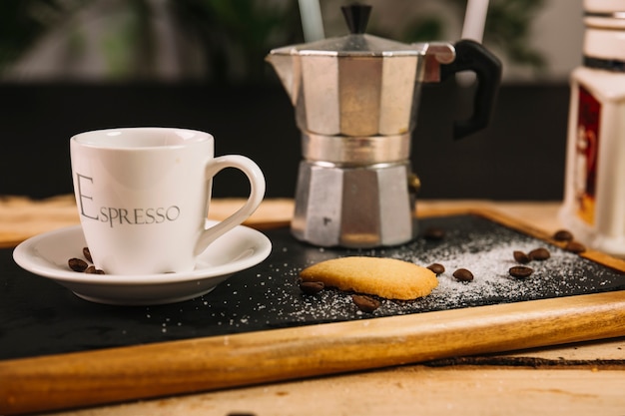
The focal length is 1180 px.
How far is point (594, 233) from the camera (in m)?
0.700
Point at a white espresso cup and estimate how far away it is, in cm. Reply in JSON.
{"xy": [152, 196], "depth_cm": 53.9}
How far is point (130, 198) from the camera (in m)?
0.536
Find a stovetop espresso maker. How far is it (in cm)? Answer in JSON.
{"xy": [368, 129], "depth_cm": 66.3}
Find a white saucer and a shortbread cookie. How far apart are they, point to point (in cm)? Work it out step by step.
White saucer: pixel (147, 285), depth: about 52.4 cm
Shortbread cookie: pixel (373, 276), depth: about 56.4 cm
Difference in the image plane: about 10.2 cm
Depth difference = 56.4 - 52.4 = 4.0 cm
Straight-line distance = sqrt(difference in the image plane^2 + depth difference^2) = sqrt(10.2^2 + 4.0^2) = 11.0 cm
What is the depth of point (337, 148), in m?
0.670
